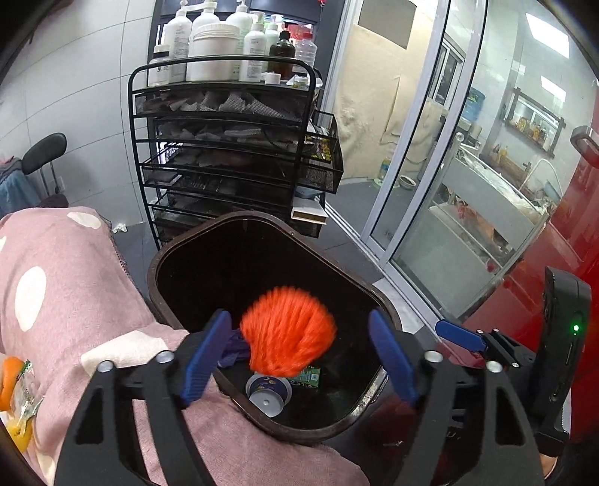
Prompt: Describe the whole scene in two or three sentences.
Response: A gripper with blue-padded jaws is over a dark open bin, with a fuzzy orange-red object between the jaws. A pink cloth with pale spots covers a surface on the left, and a black tiered rack topped with bottles stands behind the bin. On the right, glass doors show another room with a counter, beside a shiny red surface.

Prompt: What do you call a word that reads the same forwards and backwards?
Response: A palindrome

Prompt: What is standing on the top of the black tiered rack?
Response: Several bottles and a white tub are on top of the rack.

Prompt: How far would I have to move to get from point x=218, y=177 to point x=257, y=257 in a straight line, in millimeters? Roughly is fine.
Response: 319 millimetres

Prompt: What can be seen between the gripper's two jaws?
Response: A fuzzy orange-red object

